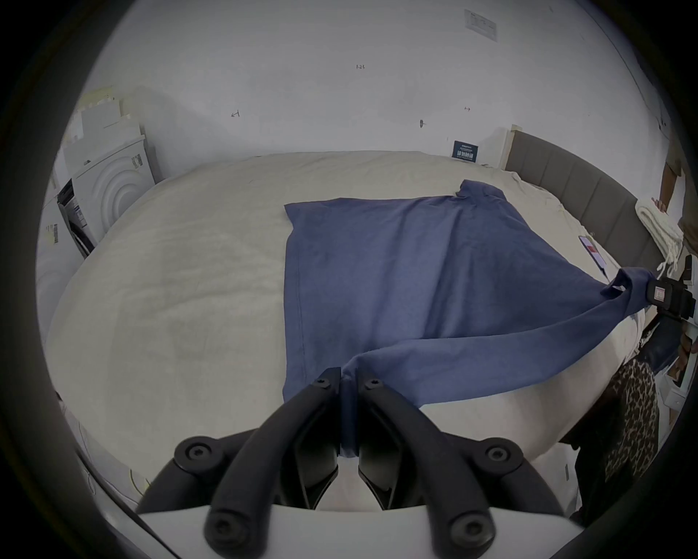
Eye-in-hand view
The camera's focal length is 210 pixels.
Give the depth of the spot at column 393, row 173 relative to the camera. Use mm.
587 millimetres
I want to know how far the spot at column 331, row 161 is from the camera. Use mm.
689 millimetres
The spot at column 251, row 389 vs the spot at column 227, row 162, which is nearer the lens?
The spot at column 251, row 389
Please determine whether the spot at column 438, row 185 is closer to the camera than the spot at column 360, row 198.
No
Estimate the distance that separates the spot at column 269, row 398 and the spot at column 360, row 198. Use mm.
413 millimetres
